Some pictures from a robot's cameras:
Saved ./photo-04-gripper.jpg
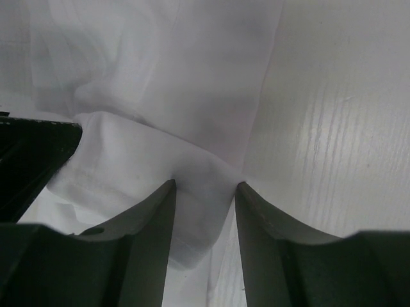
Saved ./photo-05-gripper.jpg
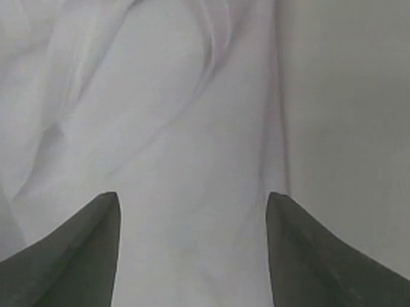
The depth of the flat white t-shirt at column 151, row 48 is 287 millimeters.
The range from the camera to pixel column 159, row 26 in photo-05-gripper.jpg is 283 millimeters.
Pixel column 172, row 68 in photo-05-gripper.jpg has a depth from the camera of 285 millimeters.
